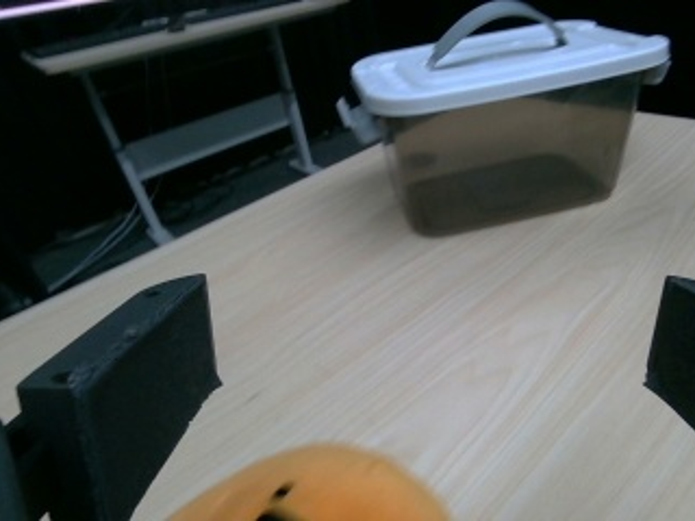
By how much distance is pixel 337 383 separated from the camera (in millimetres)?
309

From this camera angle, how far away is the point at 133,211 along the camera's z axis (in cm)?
211.8

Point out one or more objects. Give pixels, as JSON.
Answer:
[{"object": "toy", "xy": [307, 489]}]

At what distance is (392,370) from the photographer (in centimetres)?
30.7

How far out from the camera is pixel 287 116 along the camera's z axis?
2.191 metres

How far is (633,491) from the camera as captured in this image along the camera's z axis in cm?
21.3

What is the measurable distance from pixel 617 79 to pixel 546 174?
0.090 m

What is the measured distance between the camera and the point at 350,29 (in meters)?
2.400

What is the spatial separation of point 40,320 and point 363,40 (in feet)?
7.793

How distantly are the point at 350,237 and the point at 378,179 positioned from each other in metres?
0.122

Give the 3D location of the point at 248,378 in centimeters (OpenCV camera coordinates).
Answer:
(-6.6, 8.1, 32.8)

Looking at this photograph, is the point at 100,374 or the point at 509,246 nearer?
the point at 100,374

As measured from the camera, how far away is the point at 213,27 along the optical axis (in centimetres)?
160.6

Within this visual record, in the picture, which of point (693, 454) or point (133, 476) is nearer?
point (133, 476)

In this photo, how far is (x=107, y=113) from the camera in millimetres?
1817

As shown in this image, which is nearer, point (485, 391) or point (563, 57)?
point (485, 391)

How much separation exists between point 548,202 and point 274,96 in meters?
1.960

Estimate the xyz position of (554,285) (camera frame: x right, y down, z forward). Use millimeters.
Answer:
(156, 19, 341)
